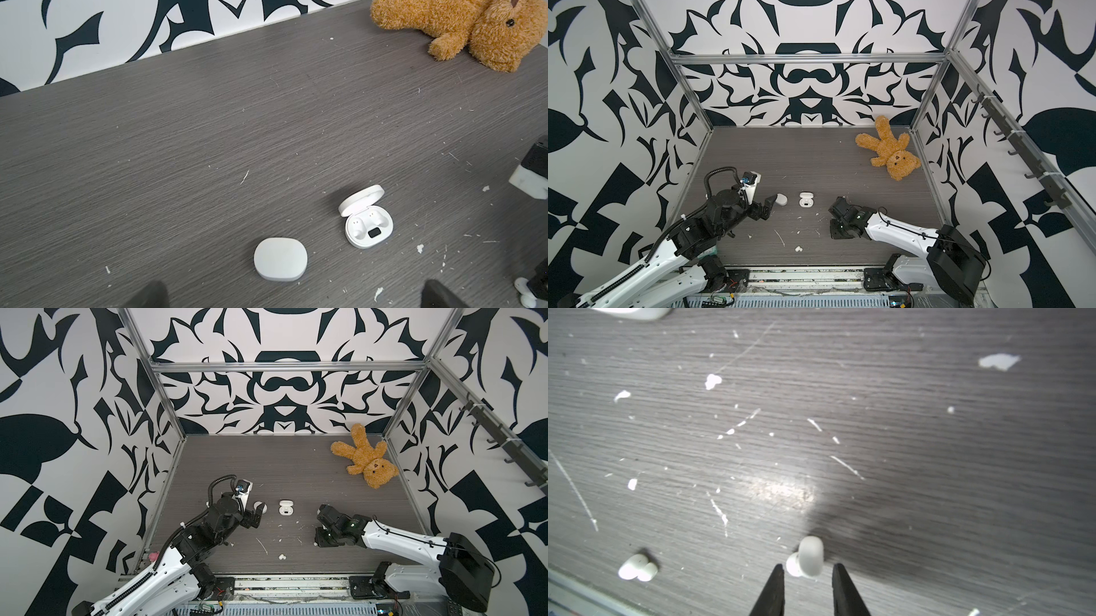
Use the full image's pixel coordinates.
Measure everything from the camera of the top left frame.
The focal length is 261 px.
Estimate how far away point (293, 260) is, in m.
0.29
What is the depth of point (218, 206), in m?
0.35
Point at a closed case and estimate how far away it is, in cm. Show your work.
Pixel: (280, 259)
Opposite edges: (253, 257), (307, 260)
Size in pixels = sqrt((307 - 253)^2 + (260 - 257)^2) = 54 px
Actual size ≈ 6.0 cm
Distance = focal length * actual size / size in pixels = 261 * 6.0 / 54 = 29.0 cm
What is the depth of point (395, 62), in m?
0.52
